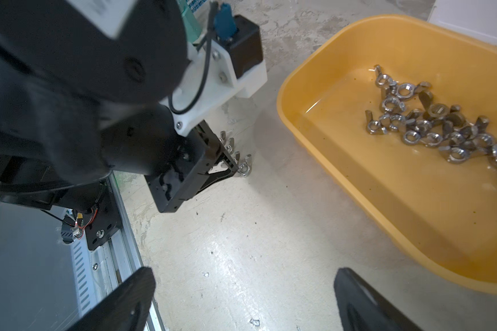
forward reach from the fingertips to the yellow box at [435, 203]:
99 mm
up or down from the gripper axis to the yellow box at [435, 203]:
down
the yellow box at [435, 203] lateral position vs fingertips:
192 mm to the right
